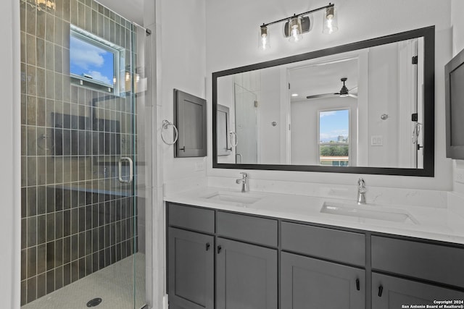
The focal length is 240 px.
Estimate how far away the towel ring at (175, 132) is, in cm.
187.5
